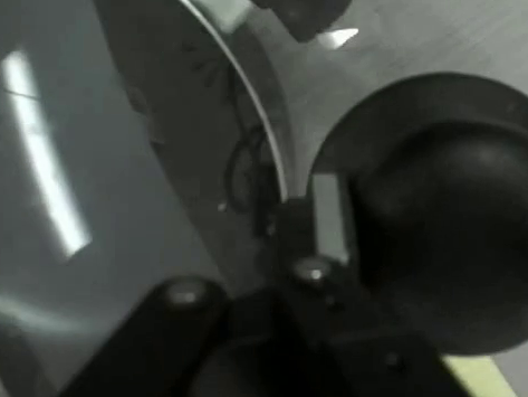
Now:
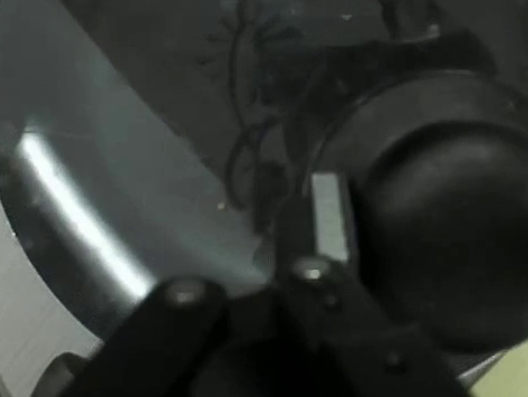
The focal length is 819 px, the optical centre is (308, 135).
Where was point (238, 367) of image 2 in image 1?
on the gripper
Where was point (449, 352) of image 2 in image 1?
on the gripper
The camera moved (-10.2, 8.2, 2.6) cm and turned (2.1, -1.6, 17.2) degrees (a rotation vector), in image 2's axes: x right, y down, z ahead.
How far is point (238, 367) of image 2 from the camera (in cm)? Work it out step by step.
In image 1: it moves with the camera, so can't triangulate
Estimated depth ~ 11.4 cm
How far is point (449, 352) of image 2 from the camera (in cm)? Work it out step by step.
In image 1: it moves with the camera, so can't triangulate
Estimated depth ~ 15.6 cm
